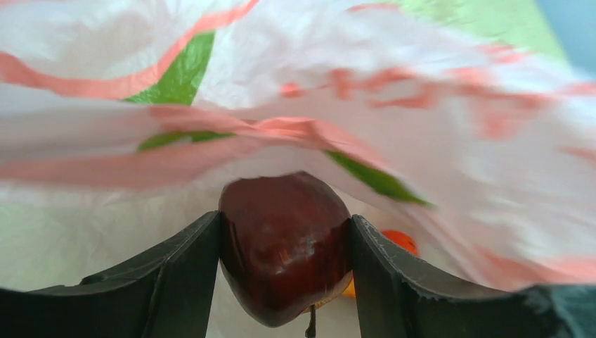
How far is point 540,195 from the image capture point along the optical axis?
0.272 meters

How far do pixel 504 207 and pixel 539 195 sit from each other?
0.037 m

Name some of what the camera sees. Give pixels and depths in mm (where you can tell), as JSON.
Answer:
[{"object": "glossy dark red fruit", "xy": [284, 246], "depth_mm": 116}, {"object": "orange fruit", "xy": [401, 241]}]

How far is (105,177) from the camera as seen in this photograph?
0.655 feet

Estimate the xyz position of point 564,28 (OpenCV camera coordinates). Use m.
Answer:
(0.345, -0.188, 0.394)

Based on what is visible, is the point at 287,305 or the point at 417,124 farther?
the point at 417,124

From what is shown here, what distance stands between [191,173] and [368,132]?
0.155m

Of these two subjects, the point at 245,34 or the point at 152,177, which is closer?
the point at 152,177

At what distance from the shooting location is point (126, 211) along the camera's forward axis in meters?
0.201

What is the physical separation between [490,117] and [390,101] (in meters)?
0.109

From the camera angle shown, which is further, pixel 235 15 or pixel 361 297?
pixel 235 15

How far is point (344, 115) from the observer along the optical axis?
0.271 metres

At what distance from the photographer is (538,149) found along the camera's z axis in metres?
0.292

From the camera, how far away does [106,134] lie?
0.659ft

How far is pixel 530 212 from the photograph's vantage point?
0.266 metres

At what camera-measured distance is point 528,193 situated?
0.273 metres

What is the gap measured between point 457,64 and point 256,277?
315mm

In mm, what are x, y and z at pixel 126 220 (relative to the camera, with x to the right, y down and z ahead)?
(-118, 32, 200)
